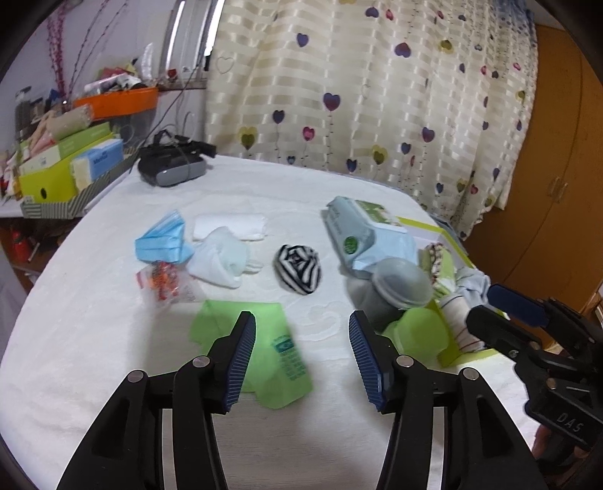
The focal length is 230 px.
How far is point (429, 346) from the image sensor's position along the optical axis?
16.1 cm

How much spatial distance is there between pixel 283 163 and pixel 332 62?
1.278 ft

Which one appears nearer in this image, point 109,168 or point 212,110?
point 109,168

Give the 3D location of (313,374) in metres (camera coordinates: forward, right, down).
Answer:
(0.186, 0.011, 0.104)

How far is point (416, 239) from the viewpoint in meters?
0.416

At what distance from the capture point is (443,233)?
1.367 ft

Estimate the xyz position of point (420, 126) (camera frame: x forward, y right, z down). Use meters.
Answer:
(0.713, 0.465, -0.502)

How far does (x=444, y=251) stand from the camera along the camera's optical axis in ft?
1.056

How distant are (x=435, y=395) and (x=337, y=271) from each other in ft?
0.790

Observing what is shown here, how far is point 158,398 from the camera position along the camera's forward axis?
60 millimetres

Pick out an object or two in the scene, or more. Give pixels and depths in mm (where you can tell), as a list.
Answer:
- shelf (60, 166)
- folded white cloth (230, 226)
- white table (94, 339)
- pale rolled sock (461, 316): 209 mm
- grey headset (171, 166): 362 mm
- blue face mask (162, 241): 201 mm

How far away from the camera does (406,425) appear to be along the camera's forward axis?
0.046m

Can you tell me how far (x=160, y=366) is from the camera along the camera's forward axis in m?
0.155

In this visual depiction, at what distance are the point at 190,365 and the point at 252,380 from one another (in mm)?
113

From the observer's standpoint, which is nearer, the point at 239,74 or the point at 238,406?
the point at 238,406

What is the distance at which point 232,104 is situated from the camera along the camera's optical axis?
0.534 meters

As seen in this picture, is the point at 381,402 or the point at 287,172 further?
the point at 287,172

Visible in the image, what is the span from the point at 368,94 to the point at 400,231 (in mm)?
568
